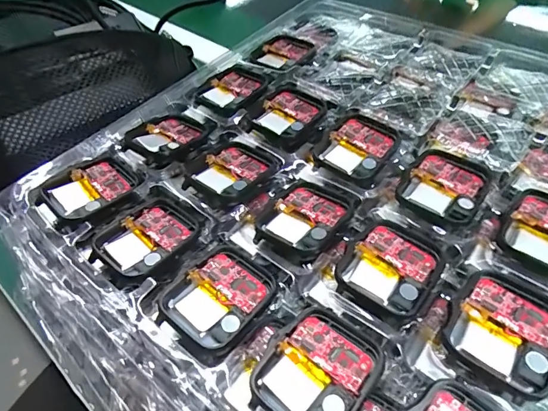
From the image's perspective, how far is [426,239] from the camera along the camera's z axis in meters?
0.175

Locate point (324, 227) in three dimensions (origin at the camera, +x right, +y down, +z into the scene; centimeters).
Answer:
(2.4, 1.0, 18.1)

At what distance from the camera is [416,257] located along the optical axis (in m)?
0.171

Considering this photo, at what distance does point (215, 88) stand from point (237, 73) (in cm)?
2.1

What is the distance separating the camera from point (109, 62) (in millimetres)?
315

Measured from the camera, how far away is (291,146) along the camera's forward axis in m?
0.223

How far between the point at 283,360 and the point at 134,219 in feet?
0.333

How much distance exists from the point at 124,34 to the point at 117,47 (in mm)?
24

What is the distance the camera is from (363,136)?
8.62 inches

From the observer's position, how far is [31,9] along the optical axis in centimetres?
34.8

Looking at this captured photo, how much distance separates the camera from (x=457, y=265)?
165 mm

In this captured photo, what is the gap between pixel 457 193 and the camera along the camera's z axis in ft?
0.628

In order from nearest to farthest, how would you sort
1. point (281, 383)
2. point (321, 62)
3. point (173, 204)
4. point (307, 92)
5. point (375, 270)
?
point (281, 383) < point (375, 270) < point (173, 204) < point (307, 92) < point (321, 62)

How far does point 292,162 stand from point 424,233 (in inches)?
3.19

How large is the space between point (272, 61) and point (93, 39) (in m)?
0.144

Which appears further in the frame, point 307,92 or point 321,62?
point 321,62

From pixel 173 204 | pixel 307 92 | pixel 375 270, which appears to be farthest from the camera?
pixel 307 92

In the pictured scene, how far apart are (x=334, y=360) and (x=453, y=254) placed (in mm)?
73

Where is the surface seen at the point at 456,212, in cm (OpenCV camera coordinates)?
(8.6, 0.4, 18.0)

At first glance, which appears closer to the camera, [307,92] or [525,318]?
[525,318]

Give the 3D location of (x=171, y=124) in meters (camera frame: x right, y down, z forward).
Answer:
(-0.064, -0.051, 0.238)

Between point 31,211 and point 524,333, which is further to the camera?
point 31,211

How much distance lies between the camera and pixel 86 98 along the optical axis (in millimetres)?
307
